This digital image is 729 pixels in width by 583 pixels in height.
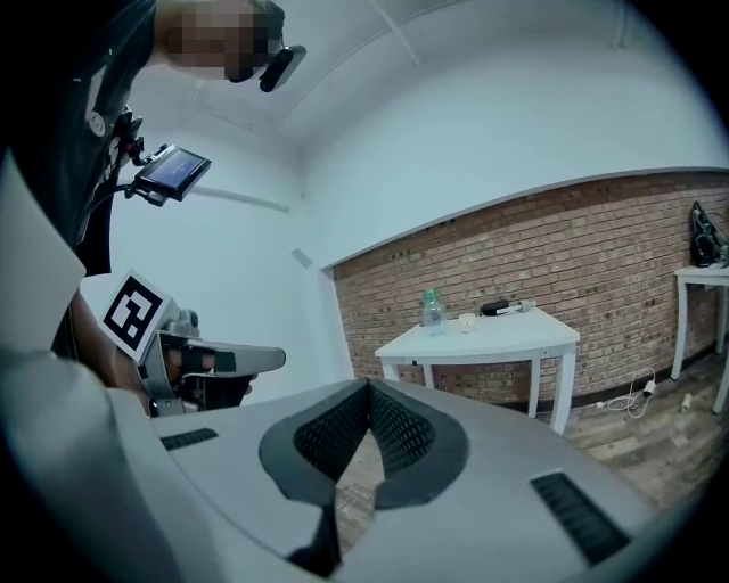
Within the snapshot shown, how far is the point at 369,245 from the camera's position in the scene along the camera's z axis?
51.98 inches

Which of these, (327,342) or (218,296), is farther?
(327,342)

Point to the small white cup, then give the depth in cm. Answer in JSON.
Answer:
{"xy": [465, 323], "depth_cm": 69.6}

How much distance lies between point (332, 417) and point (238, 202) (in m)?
1.847

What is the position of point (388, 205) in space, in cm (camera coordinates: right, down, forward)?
(15.6, -67.1, 119.3)

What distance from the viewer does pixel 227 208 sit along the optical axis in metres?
1.134

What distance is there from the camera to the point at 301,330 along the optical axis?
1557mm

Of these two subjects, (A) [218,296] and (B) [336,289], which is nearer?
(A) [218,296]

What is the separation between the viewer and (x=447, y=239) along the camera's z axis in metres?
1.098

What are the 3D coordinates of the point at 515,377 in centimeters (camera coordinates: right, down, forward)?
(97.1, 54.3, 86.2)

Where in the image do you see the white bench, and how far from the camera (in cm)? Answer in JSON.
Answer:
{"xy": [513, 337], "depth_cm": 52.4}

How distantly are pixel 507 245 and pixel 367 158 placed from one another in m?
1.292

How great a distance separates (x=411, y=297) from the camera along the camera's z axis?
128.9 centimetres

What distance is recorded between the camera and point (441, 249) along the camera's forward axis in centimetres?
112.8

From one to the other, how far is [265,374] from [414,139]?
217.9cm

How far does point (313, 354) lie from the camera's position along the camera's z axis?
5.275ft

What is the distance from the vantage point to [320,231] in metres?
1.648

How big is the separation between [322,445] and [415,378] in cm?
144.4
